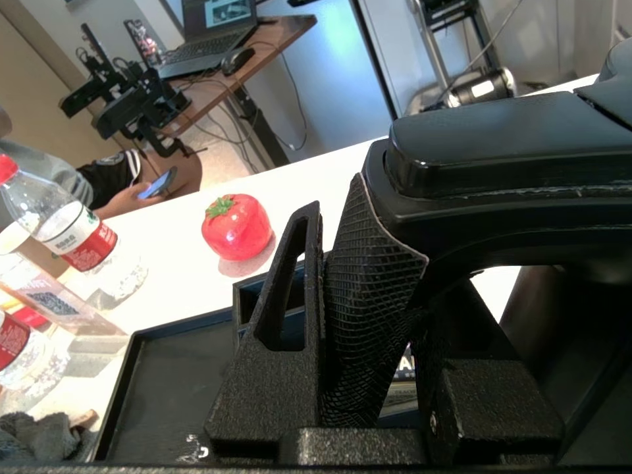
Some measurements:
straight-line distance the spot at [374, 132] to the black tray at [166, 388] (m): 1.624
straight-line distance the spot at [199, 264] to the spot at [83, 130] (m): 2.643
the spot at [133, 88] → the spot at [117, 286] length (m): 0.676
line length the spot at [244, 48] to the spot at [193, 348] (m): 0.924
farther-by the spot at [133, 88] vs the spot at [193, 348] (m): 0.600
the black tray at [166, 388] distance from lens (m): 0.418
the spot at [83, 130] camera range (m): 2.716
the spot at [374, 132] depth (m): 1.871
